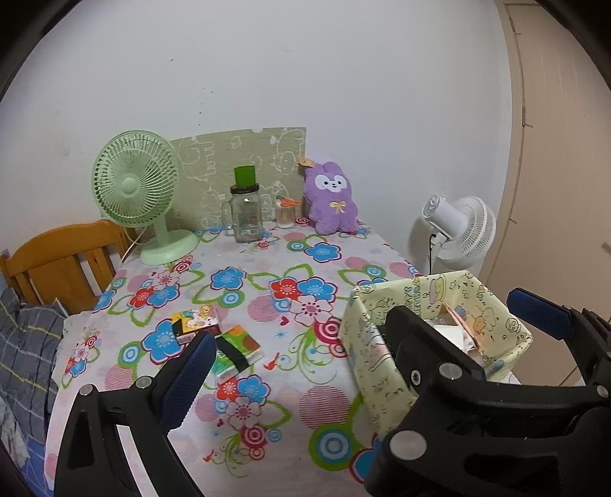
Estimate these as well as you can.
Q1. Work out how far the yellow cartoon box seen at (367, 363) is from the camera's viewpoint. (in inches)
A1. 8.3

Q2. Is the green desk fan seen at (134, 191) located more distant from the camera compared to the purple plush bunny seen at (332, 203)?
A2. No

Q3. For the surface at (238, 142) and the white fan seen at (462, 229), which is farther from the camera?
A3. white fan seen at (462, 229)

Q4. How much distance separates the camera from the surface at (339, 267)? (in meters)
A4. 0.482

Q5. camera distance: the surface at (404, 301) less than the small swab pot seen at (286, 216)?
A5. Yes

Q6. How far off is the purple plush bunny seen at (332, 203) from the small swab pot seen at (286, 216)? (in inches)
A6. 5.2

